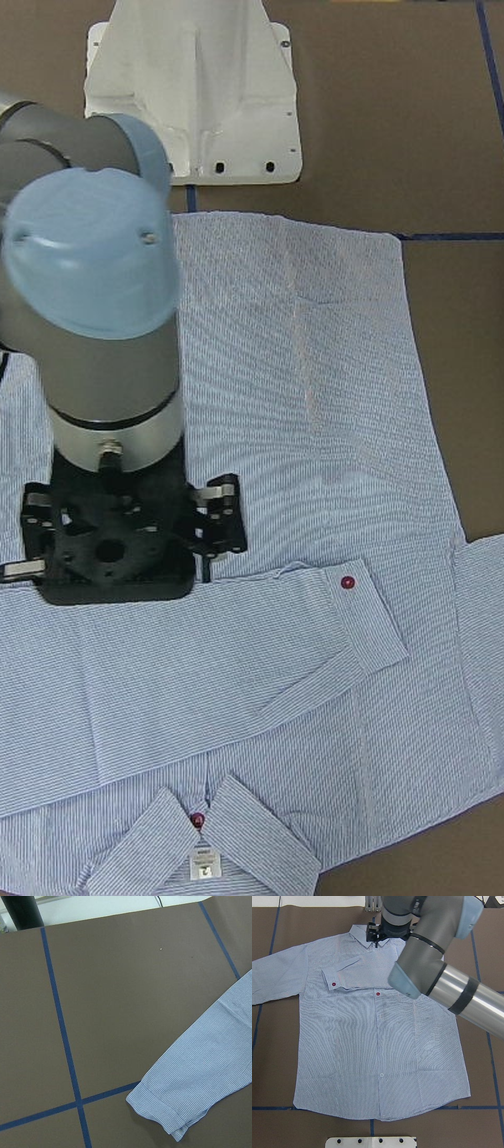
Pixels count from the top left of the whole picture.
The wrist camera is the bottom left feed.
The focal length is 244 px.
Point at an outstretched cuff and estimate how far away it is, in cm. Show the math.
Position in the image: (161, 1116)
Edges: (131, 1091), (183, 1135)
Size in the image = sqrt((183 - 131)^2 + (1135 - 1091)^2) = 68 px
True size ≈ 11.4 cm
Distance from the camera = focal length * true size / size in the image = 244 * 11.4 / 68 = 40.9 cm
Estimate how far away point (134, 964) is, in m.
0.545
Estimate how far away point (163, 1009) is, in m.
0.511
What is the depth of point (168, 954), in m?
0.566
